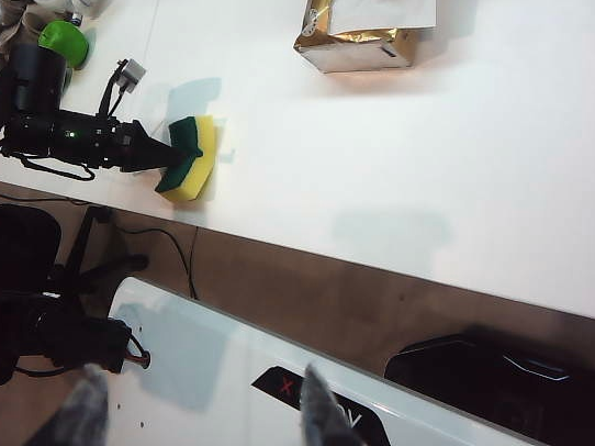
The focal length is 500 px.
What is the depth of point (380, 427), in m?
0.386
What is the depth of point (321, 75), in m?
0.508
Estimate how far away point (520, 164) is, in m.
0.359
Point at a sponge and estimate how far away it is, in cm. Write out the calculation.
Position in the image: (192, 165)
Endpoints: (179, 201), (198, 116)
Size in pixels = sqrt((198 - 179)^2 + (201 - 116)^2) = 87 px
Physical size: about 10.8 cm
Depth = focal length * physical size / size in pixels = 500 * 10.8 / 87 = 62.1 cm
